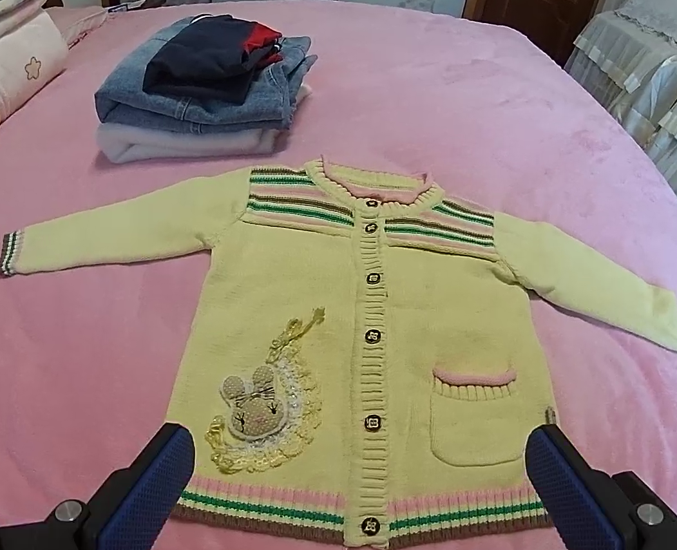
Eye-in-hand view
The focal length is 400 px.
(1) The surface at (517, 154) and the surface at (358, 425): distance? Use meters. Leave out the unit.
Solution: 0.503
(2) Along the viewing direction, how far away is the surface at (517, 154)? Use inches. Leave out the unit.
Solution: 22.4
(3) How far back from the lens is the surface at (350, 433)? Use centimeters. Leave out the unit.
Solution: 27.1
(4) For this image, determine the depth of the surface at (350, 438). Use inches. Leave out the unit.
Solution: 10.6
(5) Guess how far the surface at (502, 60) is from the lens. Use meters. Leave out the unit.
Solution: 0.950
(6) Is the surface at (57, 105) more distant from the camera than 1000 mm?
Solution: Nope
